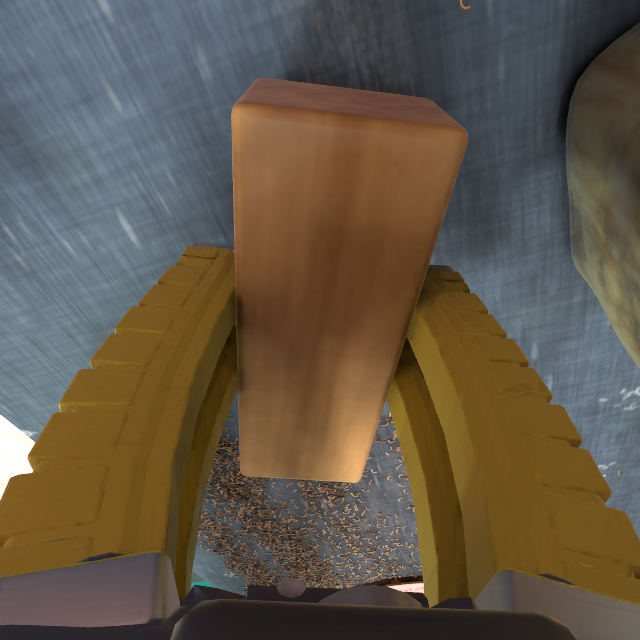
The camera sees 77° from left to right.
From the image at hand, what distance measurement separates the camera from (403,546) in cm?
41.3

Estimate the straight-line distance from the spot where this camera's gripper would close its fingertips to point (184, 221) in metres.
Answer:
0.094

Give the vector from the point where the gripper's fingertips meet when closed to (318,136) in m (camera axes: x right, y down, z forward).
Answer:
(0.000, -0.038, -0.059)

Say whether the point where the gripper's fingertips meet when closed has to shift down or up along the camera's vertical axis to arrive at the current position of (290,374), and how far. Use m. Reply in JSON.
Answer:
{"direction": "down", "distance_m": 0.020}

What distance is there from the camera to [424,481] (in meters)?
0.105

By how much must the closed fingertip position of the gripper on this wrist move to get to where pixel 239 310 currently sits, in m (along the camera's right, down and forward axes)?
(-0.023, -0.001, -0.030)

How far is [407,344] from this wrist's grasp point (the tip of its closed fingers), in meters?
0.035

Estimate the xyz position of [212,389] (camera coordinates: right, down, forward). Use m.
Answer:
(-0.033, 0.021, 0.123)

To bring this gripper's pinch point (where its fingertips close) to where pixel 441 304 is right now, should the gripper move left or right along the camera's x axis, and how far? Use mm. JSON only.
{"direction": "right", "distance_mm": 36}

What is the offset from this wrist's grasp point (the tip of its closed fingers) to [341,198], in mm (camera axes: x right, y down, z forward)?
(5, -27, -51)

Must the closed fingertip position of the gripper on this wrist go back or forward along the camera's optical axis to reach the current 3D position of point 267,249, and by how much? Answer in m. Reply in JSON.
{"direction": "back", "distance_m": 0.042}

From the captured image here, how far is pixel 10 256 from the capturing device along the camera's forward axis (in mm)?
207

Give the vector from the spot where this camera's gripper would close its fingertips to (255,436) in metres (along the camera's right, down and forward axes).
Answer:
(-0.024, 0.046, 0.007)

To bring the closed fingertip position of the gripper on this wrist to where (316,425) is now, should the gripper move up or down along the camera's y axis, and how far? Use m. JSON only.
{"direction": "down", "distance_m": 0.041}

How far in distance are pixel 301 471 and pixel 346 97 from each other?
5.45 inches

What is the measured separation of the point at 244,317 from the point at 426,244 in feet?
0.181

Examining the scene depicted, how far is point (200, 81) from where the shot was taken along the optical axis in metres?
0.159

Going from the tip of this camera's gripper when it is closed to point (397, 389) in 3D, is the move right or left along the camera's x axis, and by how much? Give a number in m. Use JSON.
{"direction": "right", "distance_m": 0.026}

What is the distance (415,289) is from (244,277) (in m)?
0.047

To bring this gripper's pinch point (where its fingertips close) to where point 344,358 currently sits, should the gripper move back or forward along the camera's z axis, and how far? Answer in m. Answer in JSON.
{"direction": "back", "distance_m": 0.018}
